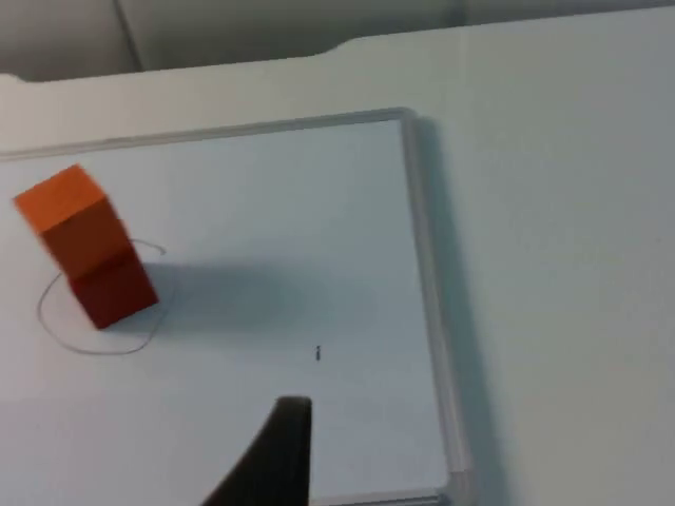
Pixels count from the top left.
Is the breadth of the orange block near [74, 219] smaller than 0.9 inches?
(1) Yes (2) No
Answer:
2
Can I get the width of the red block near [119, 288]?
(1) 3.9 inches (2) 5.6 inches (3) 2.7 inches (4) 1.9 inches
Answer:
4
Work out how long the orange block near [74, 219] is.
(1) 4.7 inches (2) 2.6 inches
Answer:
2
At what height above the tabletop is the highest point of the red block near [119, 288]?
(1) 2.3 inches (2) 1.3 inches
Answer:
1
